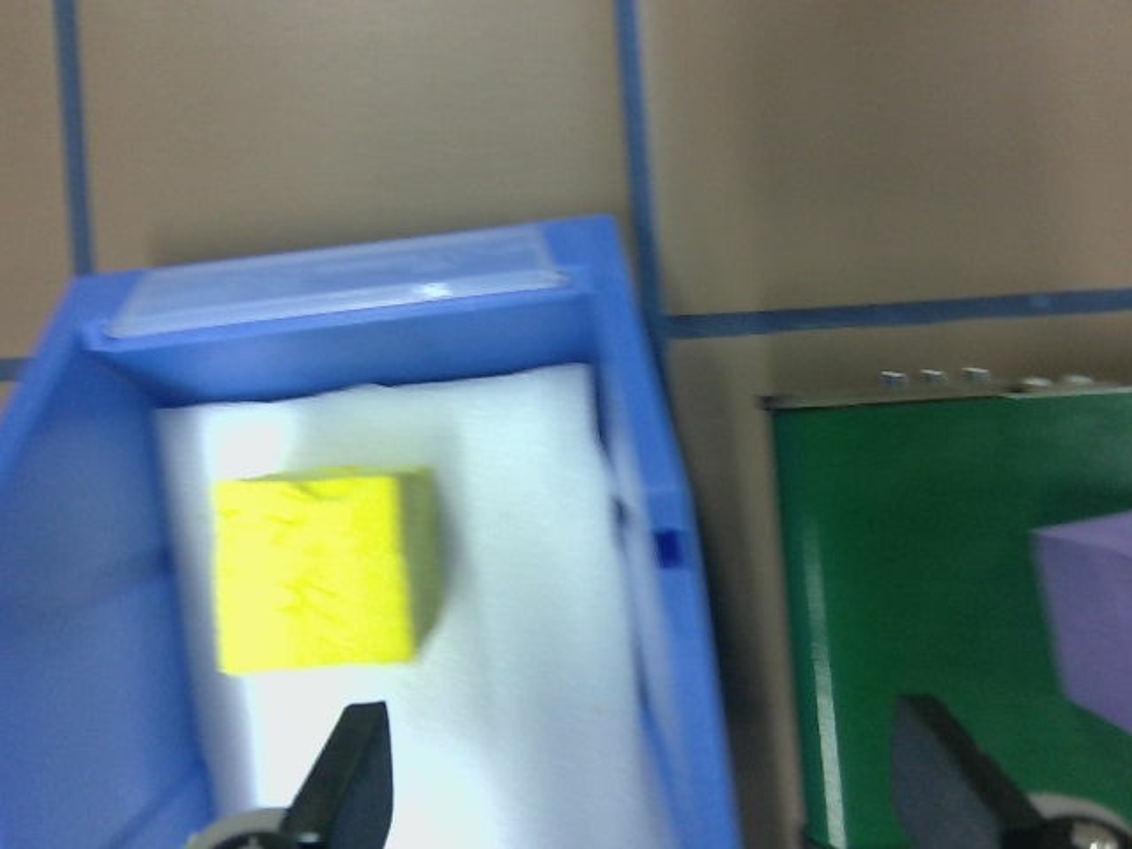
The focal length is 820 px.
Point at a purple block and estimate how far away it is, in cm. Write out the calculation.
Location: (1102, 658)
Opposite edges: (1083, 522), (1083, 706)
Apparent size = 706 - 522 = 184 px
Real size: about 6.3 cm
Depth = focal length * real size / apparent size = 820 * 6.3 / 184 = 28.1 cm
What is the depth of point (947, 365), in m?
0.34
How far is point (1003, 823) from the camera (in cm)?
10.5
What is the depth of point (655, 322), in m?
0.34
